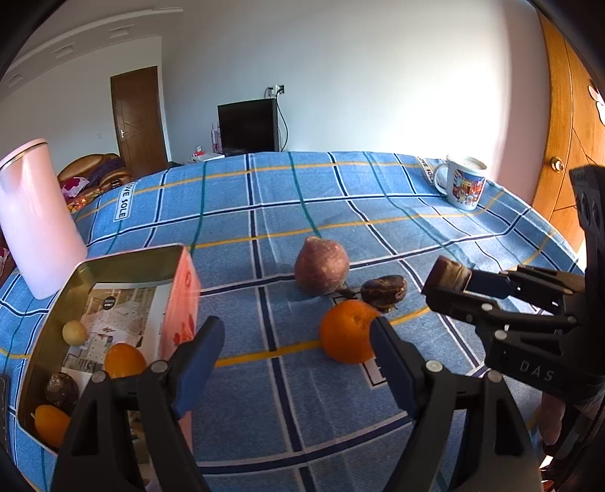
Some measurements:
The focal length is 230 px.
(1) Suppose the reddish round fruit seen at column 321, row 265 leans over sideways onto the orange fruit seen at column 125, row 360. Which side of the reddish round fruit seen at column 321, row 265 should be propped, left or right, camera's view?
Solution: left
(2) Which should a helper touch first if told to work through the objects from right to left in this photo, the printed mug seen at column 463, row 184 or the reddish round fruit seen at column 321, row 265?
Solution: the printed mug
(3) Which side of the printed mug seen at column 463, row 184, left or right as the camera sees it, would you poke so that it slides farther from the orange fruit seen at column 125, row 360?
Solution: left
